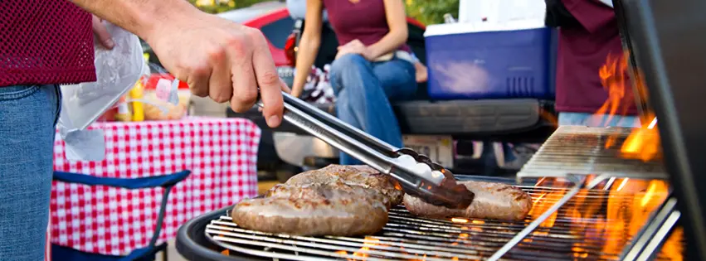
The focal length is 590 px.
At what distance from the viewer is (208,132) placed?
4008 millimetres

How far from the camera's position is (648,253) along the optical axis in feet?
3.33

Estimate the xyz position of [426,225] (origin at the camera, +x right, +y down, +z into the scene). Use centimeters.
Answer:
(19, 25, 155)

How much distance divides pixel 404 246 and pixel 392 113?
10.2 feet

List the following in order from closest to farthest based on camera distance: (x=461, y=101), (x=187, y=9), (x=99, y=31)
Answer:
(x=187, y=9) → (x=99, y=31) → (x=461, y=101)

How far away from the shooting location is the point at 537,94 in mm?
4359

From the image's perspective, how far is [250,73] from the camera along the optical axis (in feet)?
4.17

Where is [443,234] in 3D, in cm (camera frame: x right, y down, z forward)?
(23, 26, 147)

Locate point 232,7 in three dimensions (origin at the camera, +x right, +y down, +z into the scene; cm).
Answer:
(-338, -345, 1658)

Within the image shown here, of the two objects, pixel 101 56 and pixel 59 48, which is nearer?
pixel 59 48

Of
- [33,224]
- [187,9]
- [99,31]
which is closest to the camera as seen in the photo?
[187,9]

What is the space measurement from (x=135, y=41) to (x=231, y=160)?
5.77 feet

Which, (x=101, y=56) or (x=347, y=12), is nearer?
(x=101, y=56)

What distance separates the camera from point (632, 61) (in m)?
1.48

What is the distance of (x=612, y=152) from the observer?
4.10 ft

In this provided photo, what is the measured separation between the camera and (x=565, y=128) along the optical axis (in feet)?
5.94

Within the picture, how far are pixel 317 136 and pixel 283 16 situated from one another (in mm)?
5898

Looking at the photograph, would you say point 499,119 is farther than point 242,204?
Yes

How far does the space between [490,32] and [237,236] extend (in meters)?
3.31

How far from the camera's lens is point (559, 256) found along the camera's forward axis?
3.99ft

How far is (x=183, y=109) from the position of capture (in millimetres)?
4340

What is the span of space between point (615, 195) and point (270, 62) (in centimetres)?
104

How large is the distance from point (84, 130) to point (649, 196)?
215 cm
